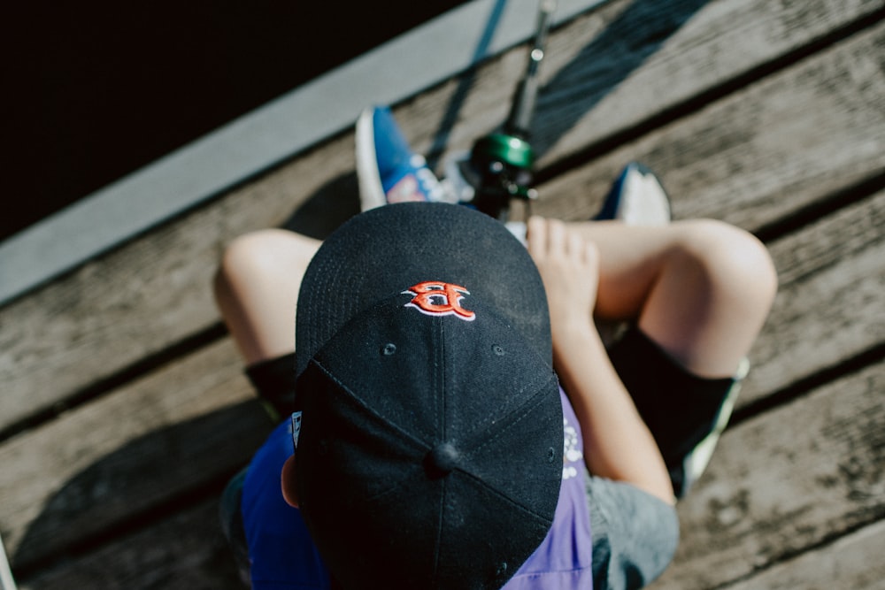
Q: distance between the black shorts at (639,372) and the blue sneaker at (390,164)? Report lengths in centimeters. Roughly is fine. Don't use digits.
thirty-three centimetres

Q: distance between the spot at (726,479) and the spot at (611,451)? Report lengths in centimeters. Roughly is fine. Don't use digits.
twenty centimetres

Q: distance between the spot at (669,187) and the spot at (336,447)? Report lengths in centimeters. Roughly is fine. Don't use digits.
fifty centimetres

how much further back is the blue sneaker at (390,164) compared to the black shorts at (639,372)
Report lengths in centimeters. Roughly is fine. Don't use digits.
eleven centimetres

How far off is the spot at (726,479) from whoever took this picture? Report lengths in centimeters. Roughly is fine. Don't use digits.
eighty-one centimetres

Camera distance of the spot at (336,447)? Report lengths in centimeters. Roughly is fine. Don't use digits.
fifty centimetres

